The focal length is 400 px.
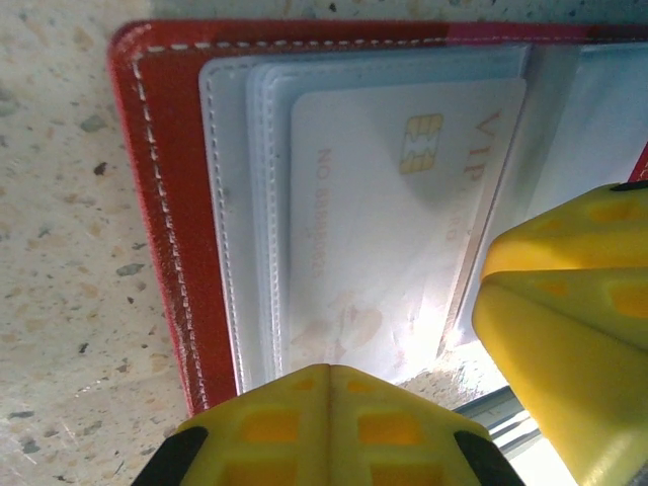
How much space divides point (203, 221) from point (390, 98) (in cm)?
4.1

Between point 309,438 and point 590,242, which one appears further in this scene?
point 590,242

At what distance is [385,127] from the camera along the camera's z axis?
0.242ft

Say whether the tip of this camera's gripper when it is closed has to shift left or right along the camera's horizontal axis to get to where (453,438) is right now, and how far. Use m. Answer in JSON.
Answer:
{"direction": "right", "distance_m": 0.019}

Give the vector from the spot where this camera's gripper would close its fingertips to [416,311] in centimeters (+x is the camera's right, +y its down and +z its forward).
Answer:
(2.5, -1.5, 1.9)

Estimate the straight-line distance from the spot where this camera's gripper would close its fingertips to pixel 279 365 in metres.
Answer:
0.01

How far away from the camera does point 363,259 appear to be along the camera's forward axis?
0.09 metres

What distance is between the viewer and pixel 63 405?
0.268 ft

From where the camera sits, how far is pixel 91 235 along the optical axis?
0.217 ft

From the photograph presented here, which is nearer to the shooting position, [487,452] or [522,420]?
[487,452]

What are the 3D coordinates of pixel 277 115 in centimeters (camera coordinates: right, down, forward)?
(-0.8, -2.1, 6.5)

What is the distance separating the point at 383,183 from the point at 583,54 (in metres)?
0.06

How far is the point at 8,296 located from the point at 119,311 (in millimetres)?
18

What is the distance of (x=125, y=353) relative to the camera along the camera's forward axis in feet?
0.27

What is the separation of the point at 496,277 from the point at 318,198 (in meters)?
0.04

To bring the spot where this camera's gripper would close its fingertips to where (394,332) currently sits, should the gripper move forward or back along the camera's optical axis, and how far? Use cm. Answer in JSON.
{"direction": "forward", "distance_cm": 1.9}

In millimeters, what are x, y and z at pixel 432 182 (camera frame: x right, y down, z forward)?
(24, -13, 87)

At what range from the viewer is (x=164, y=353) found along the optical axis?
0.09 m

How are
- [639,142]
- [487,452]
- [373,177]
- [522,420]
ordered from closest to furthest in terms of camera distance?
1. [487,452]
2. [373,177]
3. [639,142]
4. [522,420]

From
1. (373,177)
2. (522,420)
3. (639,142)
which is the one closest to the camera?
(373,177)

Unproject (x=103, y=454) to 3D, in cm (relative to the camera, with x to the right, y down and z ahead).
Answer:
(-5.3, 5.1, 9.5)

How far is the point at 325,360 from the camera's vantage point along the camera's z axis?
0.338 ft

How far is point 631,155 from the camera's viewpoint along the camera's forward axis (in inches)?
4.87

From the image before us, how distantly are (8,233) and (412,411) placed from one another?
0.236 ft

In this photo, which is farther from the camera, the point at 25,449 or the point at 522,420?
the point at 522,420

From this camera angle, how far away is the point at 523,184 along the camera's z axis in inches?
4.18
